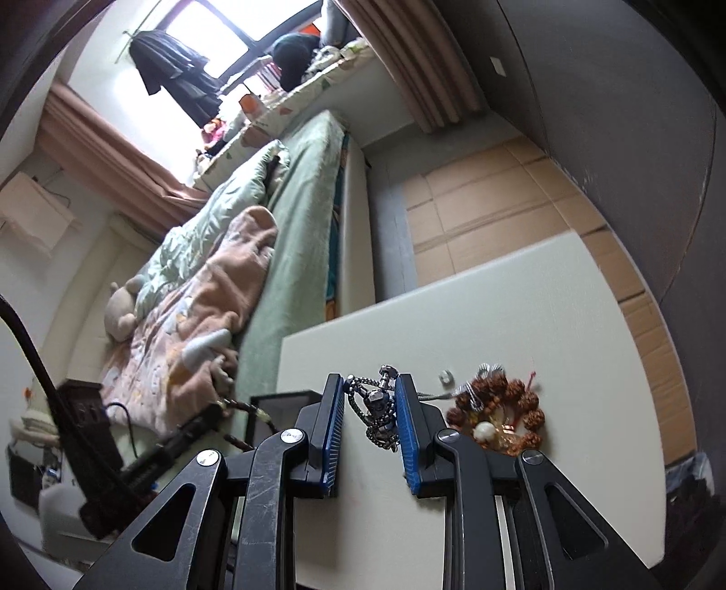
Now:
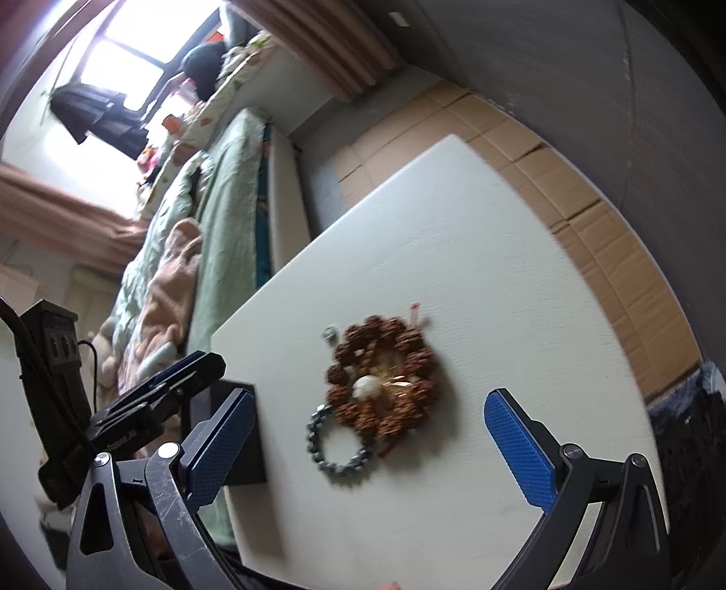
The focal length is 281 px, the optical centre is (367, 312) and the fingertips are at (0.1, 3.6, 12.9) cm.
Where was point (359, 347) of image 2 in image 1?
[486, 399]
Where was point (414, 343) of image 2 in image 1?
[533, 404]
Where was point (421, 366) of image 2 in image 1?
[536, 423]
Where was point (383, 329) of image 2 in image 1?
[510, 388]
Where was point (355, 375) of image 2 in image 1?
[470, 419]
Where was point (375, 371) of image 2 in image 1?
[491, 419]
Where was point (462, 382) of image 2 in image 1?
[557, 440]
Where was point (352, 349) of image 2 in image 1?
[476, 398]
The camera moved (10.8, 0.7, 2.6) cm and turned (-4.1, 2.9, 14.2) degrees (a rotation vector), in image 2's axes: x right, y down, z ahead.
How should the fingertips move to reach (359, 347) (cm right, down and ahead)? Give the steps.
Same point in image 1: (486, 399)
Lens distortion: too large to triangulate
Depth by eye ≈ 20.6 cm
Right of the camera = (x − centre x) × depth / focal length = (359 − 367) × 20.6 / 281 = -0.6 cm
Down from the camera = (y − centre y) × depth / focal length = (347 − 312) × 20.6 / 281 = 2.6 cm
From the fingertips = (right, down, depth) − fingertips = (-0.6, 2.6, 20.6) − (0.1, 3.6, 12.9) = (-0.7, -1.0, 7.7) cm
Between the fingers? no
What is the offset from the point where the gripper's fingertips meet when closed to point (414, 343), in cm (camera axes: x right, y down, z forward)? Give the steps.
Same point in image 1: (533, 404)
Lens distortion: too large to triangulate
Depth by eye ≈ 17.8 cm
Right of the camera = (x − centre x) × depth / focal length = (414 − 367) × 17.8 / 281 = 3.0 cm
Down from the camera = (y − centre y) × depth / focal length = (343 − 312) × 17.8 / 281 = 2.0 cm
From the fingertips = (right, down, depth) − fingertips = (3.0, 2.0, 17.8) − (0.1, 3.6, 12.9) = (2.9, -1.6, 4.9) cm
Between the fingers? no
